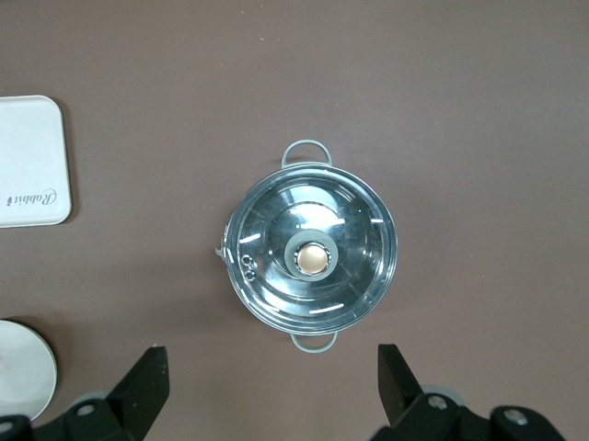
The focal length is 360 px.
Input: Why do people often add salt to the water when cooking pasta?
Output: Salt in the water seasons the pasta as it cooks.
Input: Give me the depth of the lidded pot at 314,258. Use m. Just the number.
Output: 0.447
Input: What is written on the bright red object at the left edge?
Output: The object with writing at the left edge is white, not red, and its upside-down lettering seems to include the word "Rabbit".
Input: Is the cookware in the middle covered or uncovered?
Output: It is covered, with its lid on.
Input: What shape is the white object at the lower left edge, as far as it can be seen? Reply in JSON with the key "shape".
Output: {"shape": "round"}
